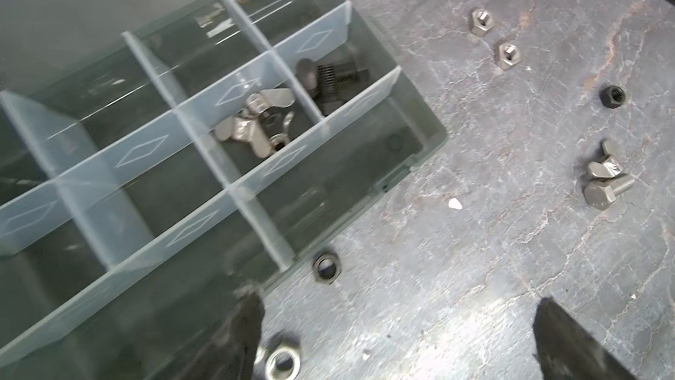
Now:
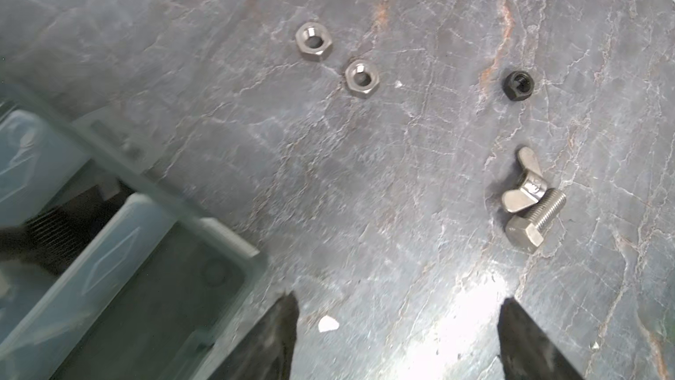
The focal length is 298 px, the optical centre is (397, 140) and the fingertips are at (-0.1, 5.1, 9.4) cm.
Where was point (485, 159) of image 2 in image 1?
[578, 139]
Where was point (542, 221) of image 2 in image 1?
[616, 190]
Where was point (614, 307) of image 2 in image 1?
[652, 276]
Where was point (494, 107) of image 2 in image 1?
[591, 106]
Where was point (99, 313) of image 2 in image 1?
[326, 140]
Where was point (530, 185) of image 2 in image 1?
[611, 164]
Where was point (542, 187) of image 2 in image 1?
[619, 168]
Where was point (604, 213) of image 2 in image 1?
[657, 208]
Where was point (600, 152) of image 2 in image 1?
[663, 164]
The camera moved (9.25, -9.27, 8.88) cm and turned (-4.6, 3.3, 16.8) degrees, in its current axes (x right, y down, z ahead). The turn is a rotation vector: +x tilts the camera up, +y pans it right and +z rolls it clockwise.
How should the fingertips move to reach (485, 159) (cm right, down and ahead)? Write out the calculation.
In image 1: (578, 139)
Lens distortion: small
With the camera's turn undone = (578, 139) rotated by (4.6, -3.3, -16.8) degrees = (546, 67)
Disparity in y = 67 − 159 = -92 px
Pixels from centre = 67 − 140 = -73 px
Depth = (focal length × move down − pixels from centre × move ahead) / disparity = (298 × (-9.27) − (-73) × 8.88) / (-92) = (-2762.46 − (-648.24)) / (-92) = -2114.22 / (-92) = 23.0 cm
Right of the camera = (x − centre x) × depth / focal length = (485 − 397) × 23.0 / 298 = 6.8 cm
Down from the camera = (y − centre y) × depth / focal length = (159 − 140) × 23.0 / 298 = 1.5 cm
From the fingertips = (right, down, depth) − fingertips = (6.8, 1.5, 23.0) − (-0.1, 5.1, 9.4) = (6.9, -3.6, 13.6) cm
If I closed now, would that point be between the fingertips? no
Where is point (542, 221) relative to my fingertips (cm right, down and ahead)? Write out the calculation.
In image 1: (616, 190)
Lens distortion: small
With the camera's turn undone = (616, 190) rotated by (4.6, -3.3, -16.8) degrees = (592, 104)
Disparity in y = 104 − 221 = -117 px
Pixels from centre = 104 − 140 = -36 px
Depth = (focal length × move down − pixels from centre × move ahead) / disparity = (298 × (-9.27) − (-36) × 8.88) / (-117) = (-2762.46 − (-319.68)) / (-117) = -2442.78 / (-117) = 20.9 cm
Right of the camera ≈ 10.1 cm
Down from the camera ≈ 5.3 cm
From the fingertips = (right, down, depth) − fingertips = (10.1, 5.3, 20.9) − (-0.1, 5.1, 9.4) = (10.2, 0.2, 11.5) cm
If I closed now, would that point be between the fingertips? no
